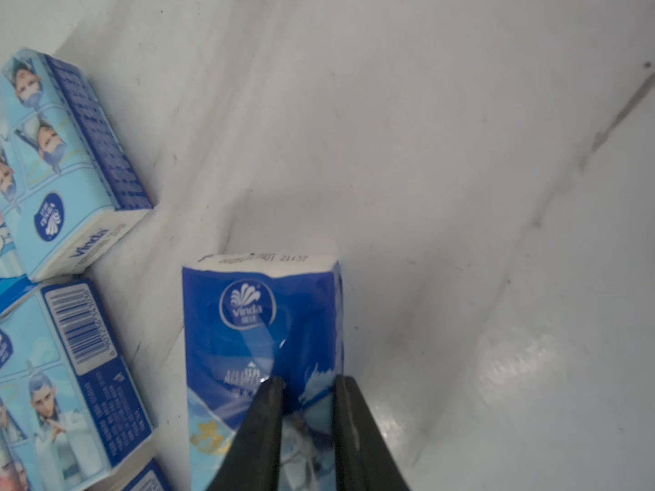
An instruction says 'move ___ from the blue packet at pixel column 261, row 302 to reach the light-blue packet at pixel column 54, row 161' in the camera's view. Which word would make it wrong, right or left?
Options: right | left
right
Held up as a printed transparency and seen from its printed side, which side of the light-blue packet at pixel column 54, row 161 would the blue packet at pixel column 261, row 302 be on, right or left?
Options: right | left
right
